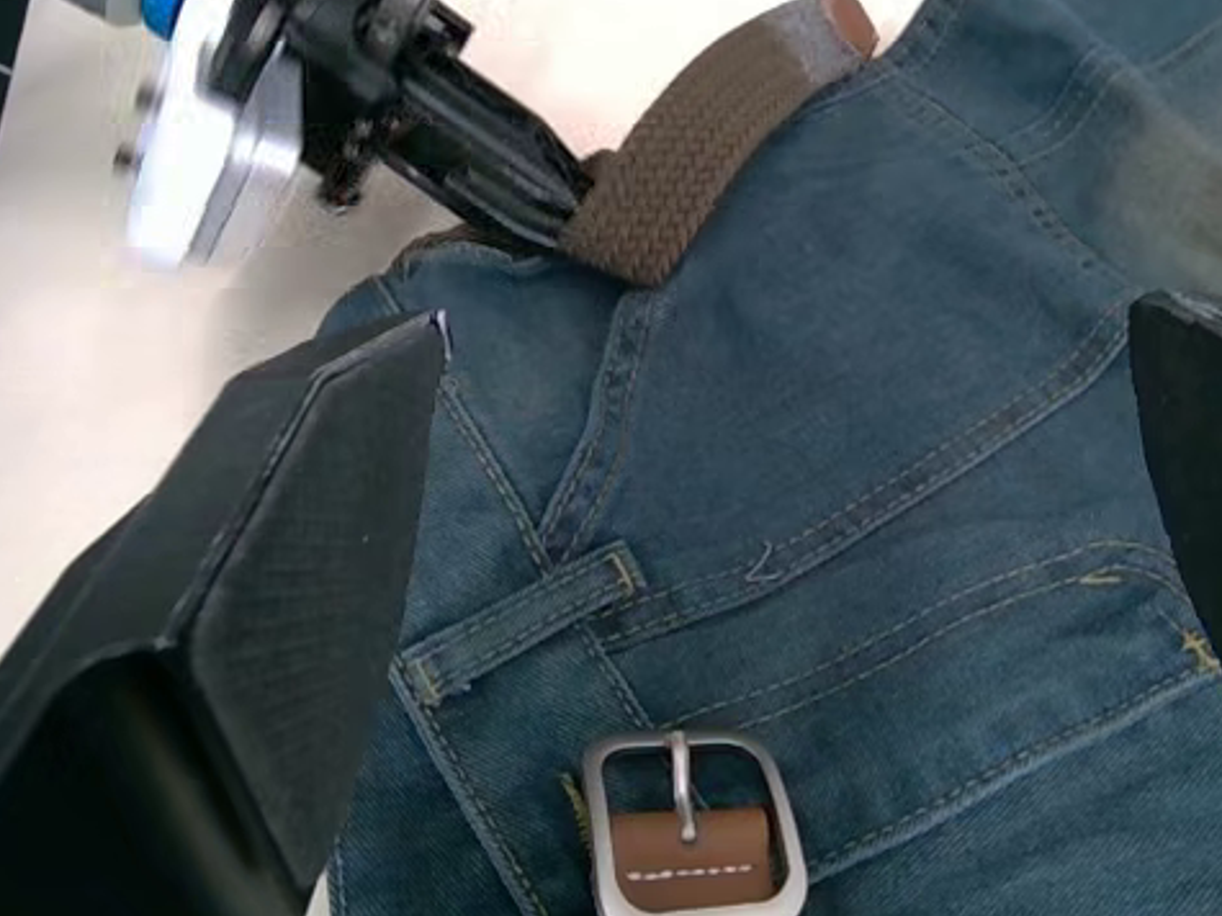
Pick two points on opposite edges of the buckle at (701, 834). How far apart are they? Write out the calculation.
True size: about 3.9 cm
Edge pixels: (592, 845), (795, 825)
Size in the image = sqrt((795 - 592)^2 + (845 - 825)^2) = 204 px
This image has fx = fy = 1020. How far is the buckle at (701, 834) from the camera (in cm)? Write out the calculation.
Distance = focal length * true size / size in the image = 1020 * 3.9 / 204 = 19.5 cm
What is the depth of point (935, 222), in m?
0.33
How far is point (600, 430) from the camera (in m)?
0.28
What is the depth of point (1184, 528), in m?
0.09
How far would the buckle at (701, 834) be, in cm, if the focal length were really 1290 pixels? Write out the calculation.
Distance = focal length * true size / size in the image = 1290 * 3.9 / 204 = 24.7 cm
